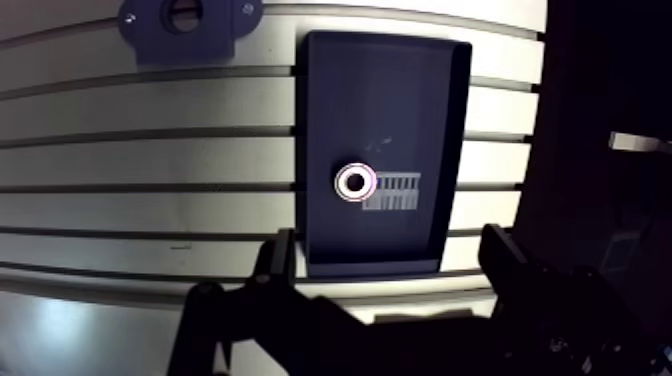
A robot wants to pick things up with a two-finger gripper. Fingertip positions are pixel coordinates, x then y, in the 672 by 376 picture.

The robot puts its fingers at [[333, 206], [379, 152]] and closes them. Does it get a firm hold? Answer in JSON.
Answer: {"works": true}

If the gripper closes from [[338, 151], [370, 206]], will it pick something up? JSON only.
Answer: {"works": true}

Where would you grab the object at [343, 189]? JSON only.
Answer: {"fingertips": [[324, 193], [385, 166]]}

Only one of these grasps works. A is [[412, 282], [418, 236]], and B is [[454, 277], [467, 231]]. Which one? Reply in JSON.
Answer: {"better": "A", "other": "misses"}

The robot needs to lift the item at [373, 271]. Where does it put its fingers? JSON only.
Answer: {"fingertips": [[425, 190], [461, 193]]}

